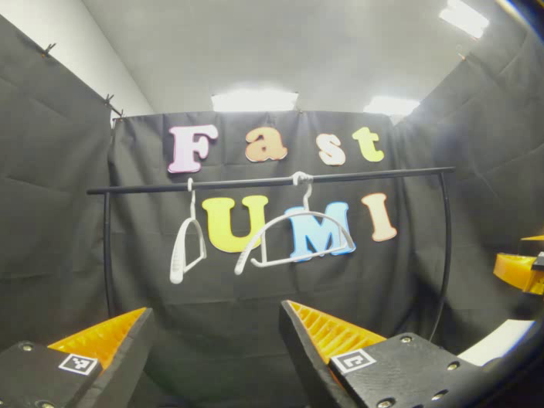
Range to the surface at (46, 304) (centimeters)?
57.8 cm or so.
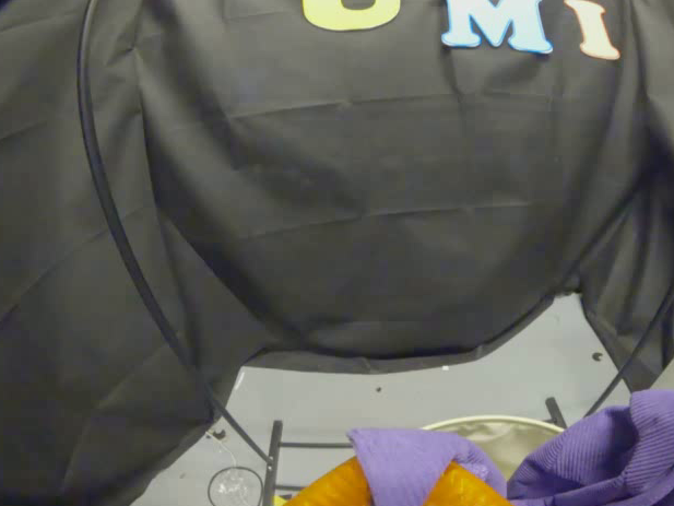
Range to the grey floor at pixel (453, 384) (centimeters)?
106.9 cm or so.
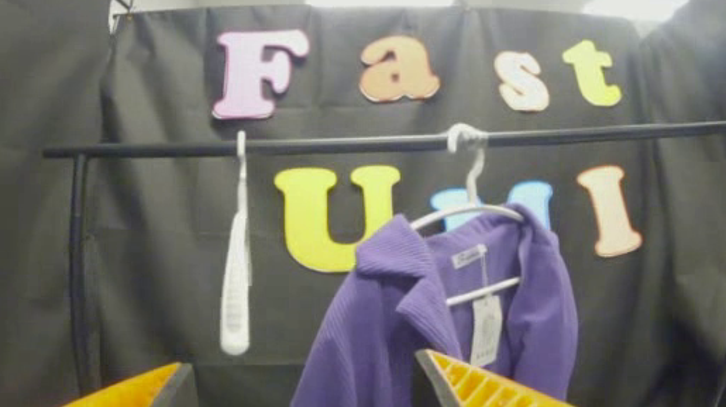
Range to the pale paper tag at pixel (481, 330) (centimeters)?
48.7 cm or so.
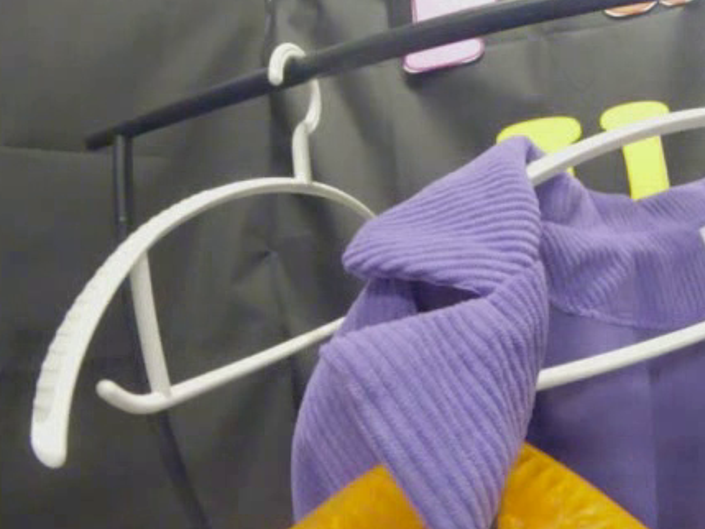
Range to the black rail at pixel (546, 7) (centimeters)?
21.9 cm or so.
